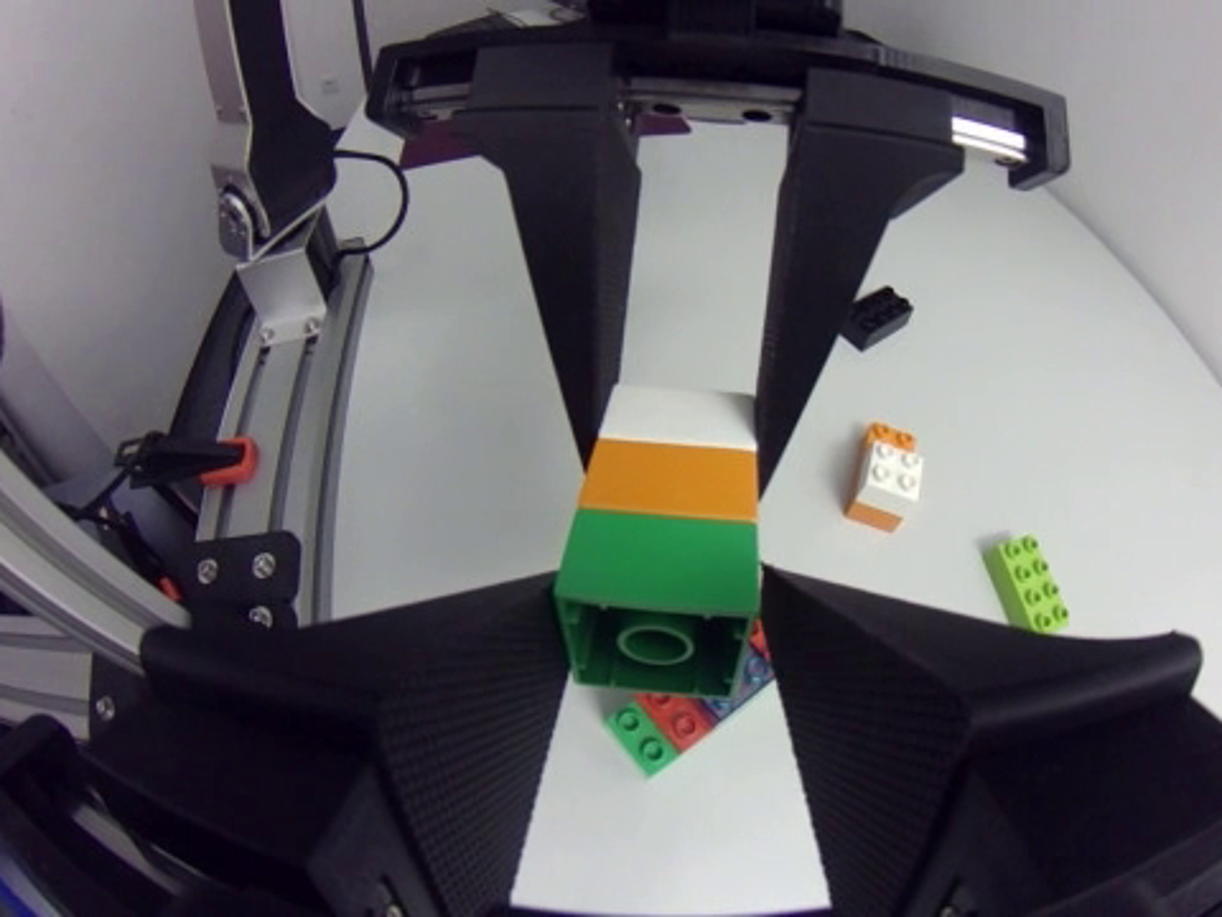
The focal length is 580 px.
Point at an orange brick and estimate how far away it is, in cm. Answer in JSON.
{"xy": [693, 482], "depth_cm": 10.5}
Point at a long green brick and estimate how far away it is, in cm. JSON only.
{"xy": [1022, 576], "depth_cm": 28.7}
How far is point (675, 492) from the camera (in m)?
0.103
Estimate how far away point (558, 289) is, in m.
0.106
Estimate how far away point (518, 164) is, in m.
0.097
